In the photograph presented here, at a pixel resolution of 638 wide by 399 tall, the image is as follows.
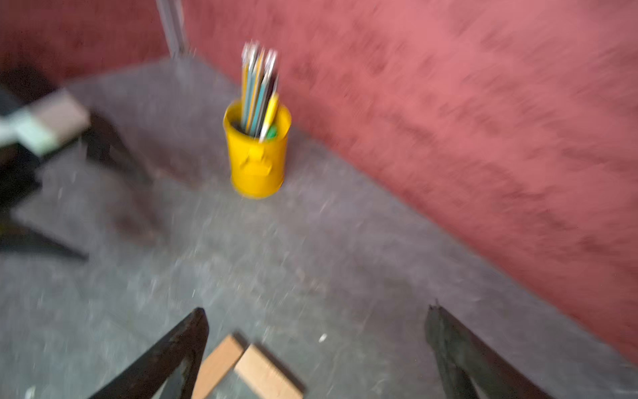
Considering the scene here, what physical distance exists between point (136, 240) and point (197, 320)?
0.980ft

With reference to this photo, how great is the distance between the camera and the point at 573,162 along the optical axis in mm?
282

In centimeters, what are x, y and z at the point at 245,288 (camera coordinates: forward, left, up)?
(30.1, 9.7, -11.0)

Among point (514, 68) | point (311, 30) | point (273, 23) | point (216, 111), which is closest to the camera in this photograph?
point (514, 68)

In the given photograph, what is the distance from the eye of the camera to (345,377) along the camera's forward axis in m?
0.267

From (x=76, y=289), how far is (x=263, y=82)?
32.8 cm

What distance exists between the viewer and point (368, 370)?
275 millimetres

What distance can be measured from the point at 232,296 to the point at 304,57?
40.2 centimetres

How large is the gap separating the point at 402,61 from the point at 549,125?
19.8 cm

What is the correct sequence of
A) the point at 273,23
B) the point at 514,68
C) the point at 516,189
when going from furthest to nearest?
the point at 273,23 → the point at 516,189 → the point at 514,68

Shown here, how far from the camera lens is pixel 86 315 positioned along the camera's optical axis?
0.828 feet

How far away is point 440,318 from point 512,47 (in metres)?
0.318

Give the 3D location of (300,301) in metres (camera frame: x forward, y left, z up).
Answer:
(0.304, 0.025, -0.127)

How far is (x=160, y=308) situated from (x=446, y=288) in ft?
1.304

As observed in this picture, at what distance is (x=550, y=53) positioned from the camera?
0.243 m

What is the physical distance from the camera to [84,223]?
30.7cm

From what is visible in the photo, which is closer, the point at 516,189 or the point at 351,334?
the point at 351,334

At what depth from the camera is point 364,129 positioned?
0.432m

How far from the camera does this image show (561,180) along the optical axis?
0.298 meters

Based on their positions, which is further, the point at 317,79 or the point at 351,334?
the point at 317,79

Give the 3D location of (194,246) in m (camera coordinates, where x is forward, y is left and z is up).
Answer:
(0.318, 0.176, -0.062)

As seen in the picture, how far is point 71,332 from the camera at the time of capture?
24.2cm
